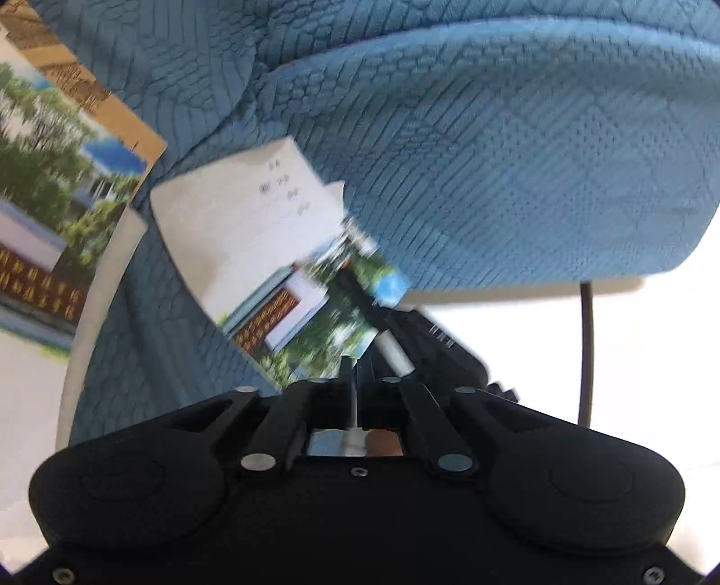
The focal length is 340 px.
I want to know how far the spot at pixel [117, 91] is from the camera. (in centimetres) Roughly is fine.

12 centimetres.

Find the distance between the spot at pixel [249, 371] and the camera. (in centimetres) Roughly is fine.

25 centimetres.

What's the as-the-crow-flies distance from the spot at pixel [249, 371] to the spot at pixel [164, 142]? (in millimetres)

176 millimetres.

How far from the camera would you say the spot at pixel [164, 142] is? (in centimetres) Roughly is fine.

15 centimetres.

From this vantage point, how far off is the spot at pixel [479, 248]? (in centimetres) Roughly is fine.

40 centimetres.

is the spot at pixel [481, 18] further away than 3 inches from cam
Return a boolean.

True

